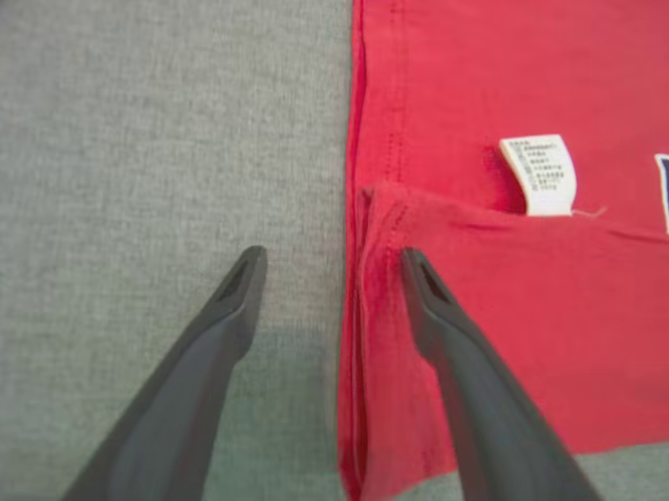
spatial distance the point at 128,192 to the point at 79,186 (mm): 14
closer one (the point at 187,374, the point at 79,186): point at 187,374
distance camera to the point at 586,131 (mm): 144
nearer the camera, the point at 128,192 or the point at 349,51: point at 128,192
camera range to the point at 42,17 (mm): 104
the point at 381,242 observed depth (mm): 113
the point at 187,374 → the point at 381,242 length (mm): 69
